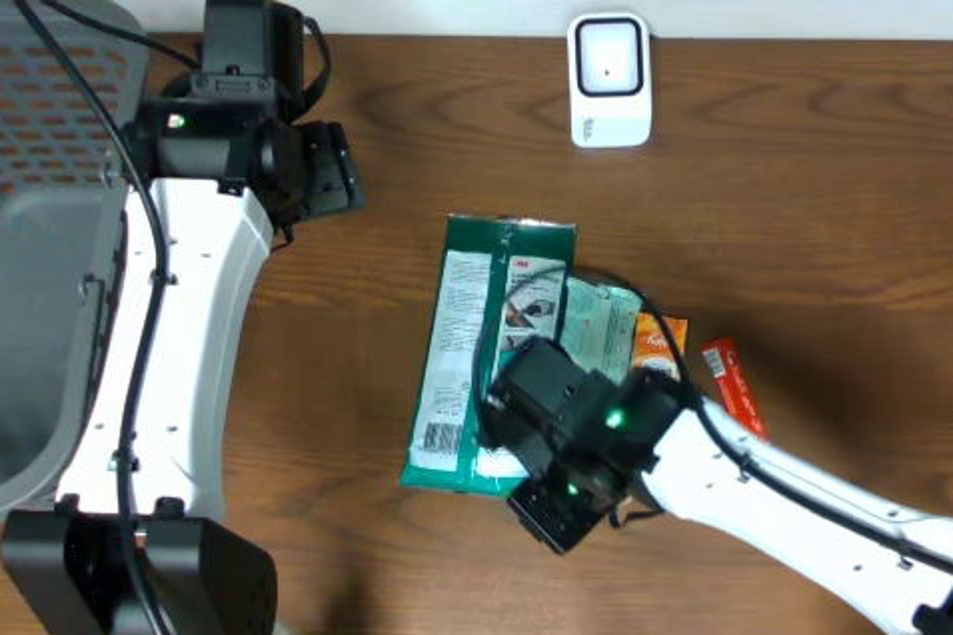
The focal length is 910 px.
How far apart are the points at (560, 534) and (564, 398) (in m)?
0.137
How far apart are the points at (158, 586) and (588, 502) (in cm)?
33.5
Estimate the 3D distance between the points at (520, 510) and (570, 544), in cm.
4.6
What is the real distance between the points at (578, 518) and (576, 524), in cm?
0.5
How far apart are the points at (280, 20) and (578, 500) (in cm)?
38.5
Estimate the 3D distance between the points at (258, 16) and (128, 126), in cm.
10.1
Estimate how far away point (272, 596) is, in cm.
50.8
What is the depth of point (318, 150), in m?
0.677
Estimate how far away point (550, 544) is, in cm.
70.0
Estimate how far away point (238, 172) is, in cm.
48.2
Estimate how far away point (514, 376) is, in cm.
61.8
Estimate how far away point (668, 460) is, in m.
0.534
